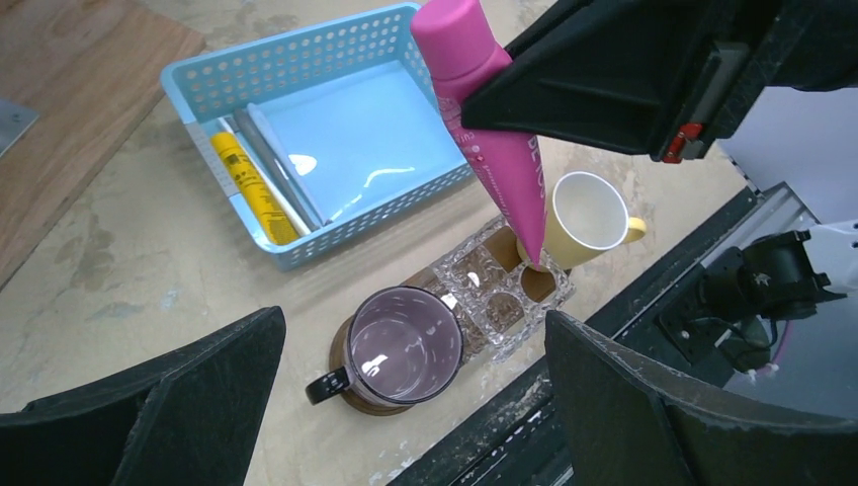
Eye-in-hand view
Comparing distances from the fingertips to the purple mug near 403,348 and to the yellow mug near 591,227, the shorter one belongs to the purple mug.
